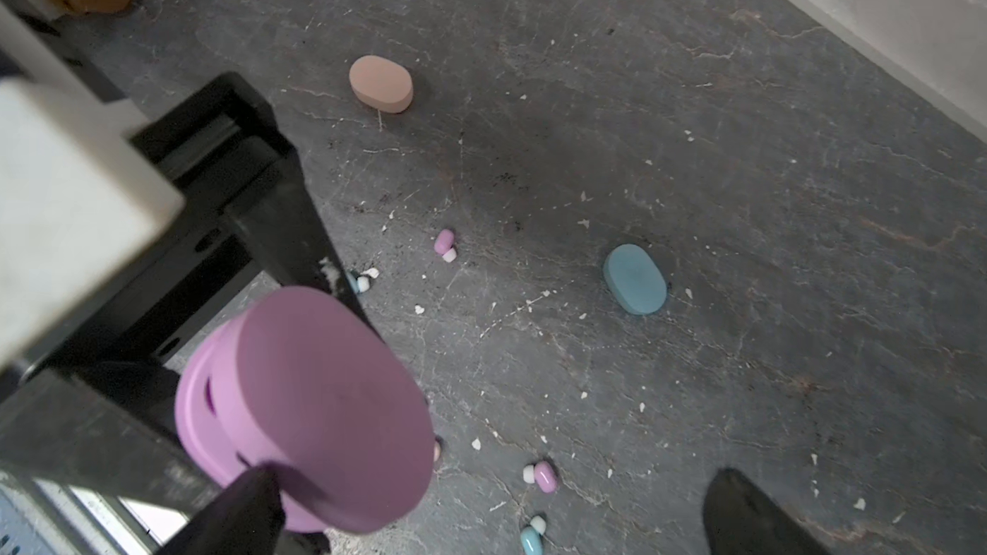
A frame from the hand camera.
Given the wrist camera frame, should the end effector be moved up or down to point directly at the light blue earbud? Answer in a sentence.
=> To point right at the light blue earbud, the image-frame shift for the gripper is down.
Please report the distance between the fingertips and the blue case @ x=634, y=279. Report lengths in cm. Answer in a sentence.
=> The gap between the jaw tips and the blue case @ x=634, y=279 is about 33.6 centimetres.
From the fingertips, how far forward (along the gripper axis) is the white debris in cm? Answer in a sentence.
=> The remaining forward travel before the fingers are even with the white debris is 28.0 centimetres.
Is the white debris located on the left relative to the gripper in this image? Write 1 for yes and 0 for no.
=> 0
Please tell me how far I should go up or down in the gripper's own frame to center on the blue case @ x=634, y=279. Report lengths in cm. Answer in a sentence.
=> The gripper's vertical error to the blue case @ x=634, y=279, expressed in its own frame, is 13.9 centimetres down.
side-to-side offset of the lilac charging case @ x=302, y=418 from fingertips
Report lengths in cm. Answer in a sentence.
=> In the left-right direction, the lilac charging case @ x=302, y=418 is displaced from the claw by 4.5 centimetres to the left.
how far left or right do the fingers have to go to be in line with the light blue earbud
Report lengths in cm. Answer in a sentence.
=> The arm's lateral step to align the jaws with the light blue earbud is 3.0 centimetres to the right.
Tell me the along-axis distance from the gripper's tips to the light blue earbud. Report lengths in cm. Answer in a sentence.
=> The forward offset of the light blue earbud from the gripper's fingertips along the tool axis is 15.7 centimetres.
